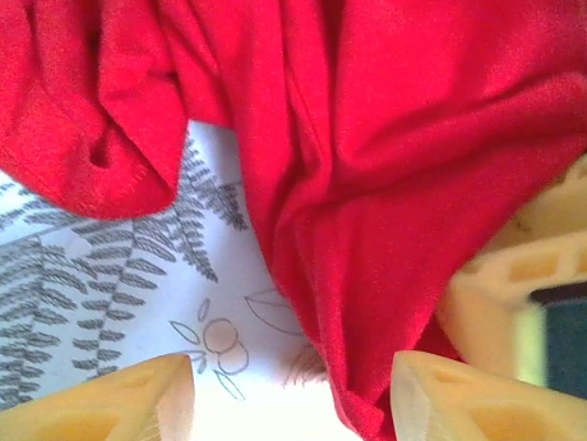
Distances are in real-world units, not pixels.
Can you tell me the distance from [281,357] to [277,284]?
2.4cm

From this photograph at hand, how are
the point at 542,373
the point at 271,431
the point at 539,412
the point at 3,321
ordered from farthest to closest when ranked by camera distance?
the point at 271,431
the point at 3,321
the point at 542,373
the point at 539,412

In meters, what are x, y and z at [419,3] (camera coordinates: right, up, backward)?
(0.036, 0.063, -0.140)

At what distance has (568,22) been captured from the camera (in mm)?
134

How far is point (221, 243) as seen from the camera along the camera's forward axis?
15.8 cm

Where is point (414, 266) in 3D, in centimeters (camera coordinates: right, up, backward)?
(3.1, -1.2, -12.8)

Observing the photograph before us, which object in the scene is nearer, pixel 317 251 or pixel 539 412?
pixel 539 412

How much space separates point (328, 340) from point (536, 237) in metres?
0.060

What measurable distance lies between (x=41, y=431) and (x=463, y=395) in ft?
0.195

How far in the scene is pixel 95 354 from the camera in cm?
13.6

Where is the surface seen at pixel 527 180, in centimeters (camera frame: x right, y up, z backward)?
(6.0, 1.0, -12.8)

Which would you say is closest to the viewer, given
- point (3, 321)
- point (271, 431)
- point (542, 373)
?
point (542, 373)

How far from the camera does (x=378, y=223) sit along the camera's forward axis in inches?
5.31

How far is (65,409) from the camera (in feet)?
0.237

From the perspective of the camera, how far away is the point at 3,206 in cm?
13.2

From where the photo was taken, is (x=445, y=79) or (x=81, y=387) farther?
(x=445, y=79)

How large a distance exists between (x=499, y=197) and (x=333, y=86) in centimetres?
5.2

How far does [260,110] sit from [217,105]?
0.059 ft

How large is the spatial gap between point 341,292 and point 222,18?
79mm

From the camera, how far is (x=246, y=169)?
14.4 centimetres

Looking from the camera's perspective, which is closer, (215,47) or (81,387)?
(81,387)

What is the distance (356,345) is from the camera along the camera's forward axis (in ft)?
0.427

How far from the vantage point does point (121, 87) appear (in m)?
0.130
